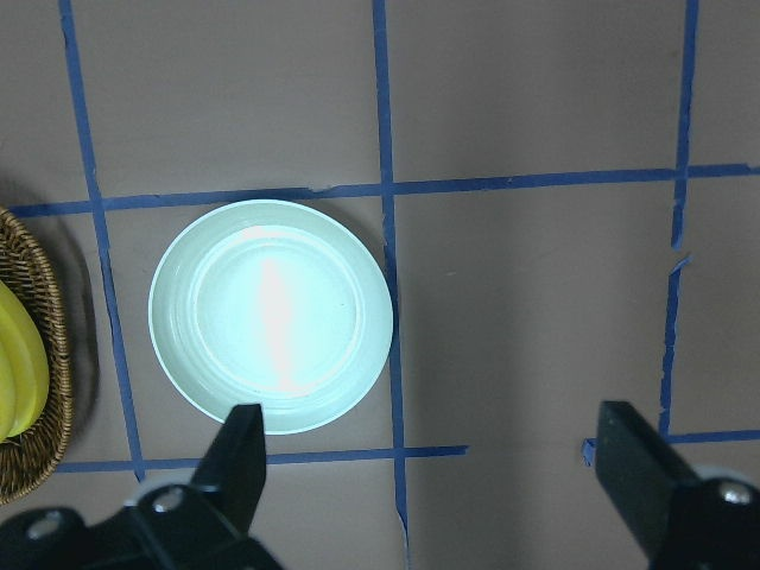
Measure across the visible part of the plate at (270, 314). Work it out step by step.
Real span ≈ 19.9 cm
Edge pixels: (151, 286), (390, 344)
Span in pixels = √((390 − 151)² + (344 − 286)²) = 246 px
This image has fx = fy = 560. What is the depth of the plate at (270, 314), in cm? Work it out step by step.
Depth = focal length × real span / span in pixels = 560 × 19.9 / 246 = 45.3 cm
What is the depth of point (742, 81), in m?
0.437
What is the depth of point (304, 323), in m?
0.470
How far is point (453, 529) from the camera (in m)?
0.522
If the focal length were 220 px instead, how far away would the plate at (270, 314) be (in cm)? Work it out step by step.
Depth = focal length × real span / span in pixels = 220 × 19.9 / 246 = 17.8 cm
